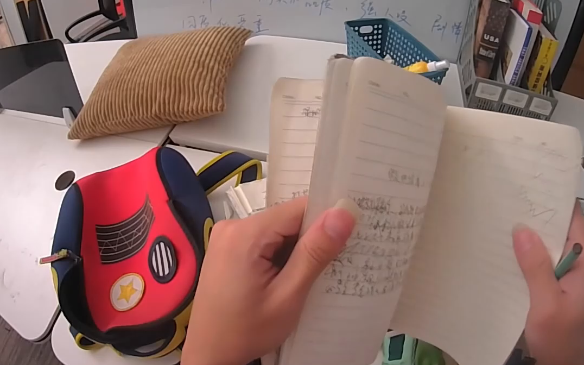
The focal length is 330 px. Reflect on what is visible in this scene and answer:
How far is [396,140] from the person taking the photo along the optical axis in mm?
180

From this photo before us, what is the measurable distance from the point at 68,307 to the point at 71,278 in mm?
42

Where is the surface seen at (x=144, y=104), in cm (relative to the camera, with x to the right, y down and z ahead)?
(-31.0, -15.9, 63.5)

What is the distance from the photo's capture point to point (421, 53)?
0.705 metres

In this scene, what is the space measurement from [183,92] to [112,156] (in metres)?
0.221

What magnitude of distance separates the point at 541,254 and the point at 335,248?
0.460ft

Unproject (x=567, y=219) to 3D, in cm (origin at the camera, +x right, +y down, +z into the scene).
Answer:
(17.3, 2.6, 15.5)

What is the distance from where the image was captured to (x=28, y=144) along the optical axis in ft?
2.262

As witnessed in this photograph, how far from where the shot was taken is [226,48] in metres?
0.733

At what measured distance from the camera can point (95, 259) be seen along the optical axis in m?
0.430

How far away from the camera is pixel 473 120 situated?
0.717 feet

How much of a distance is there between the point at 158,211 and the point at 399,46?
0.677 meters

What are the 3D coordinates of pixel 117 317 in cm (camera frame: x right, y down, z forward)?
(-23.9, 18.9, 38.7)

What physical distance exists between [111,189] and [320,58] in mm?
724

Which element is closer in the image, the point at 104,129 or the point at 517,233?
the point at 517,233

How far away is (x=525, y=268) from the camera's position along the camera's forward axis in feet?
0.573

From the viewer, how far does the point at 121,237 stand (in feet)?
1.577

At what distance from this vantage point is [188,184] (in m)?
0.500

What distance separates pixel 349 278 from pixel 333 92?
10.8 centimetres
